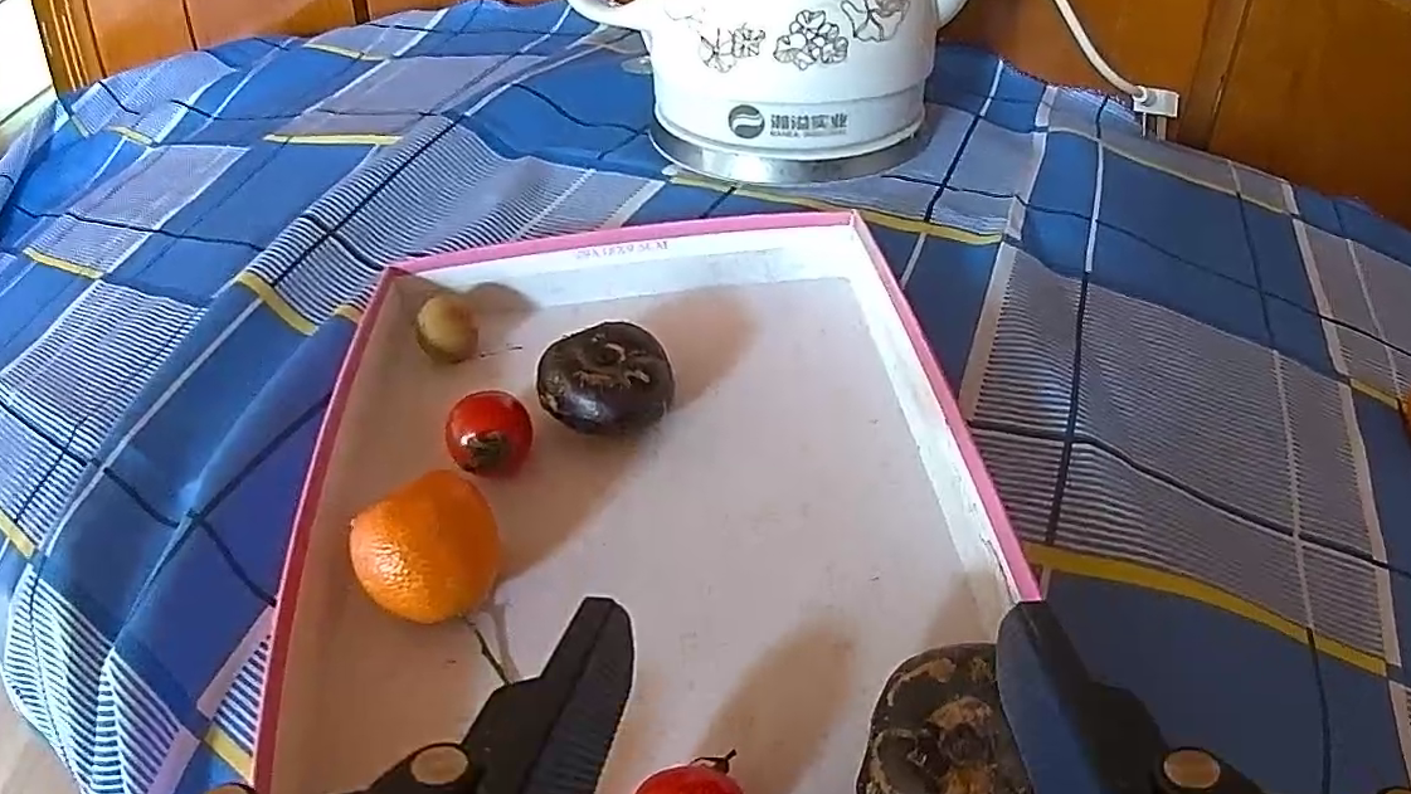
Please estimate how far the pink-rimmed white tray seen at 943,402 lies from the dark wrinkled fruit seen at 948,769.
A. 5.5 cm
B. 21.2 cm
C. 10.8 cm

C

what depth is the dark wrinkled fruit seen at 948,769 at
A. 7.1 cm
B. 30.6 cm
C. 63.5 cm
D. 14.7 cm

D

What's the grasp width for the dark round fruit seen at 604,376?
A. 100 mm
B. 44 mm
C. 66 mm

B

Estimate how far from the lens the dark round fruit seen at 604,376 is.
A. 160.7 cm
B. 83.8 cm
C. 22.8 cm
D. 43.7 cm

C

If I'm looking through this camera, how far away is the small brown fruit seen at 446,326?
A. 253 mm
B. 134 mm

A

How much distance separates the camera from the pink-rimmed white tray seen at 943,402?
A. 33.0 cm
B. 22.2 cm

B

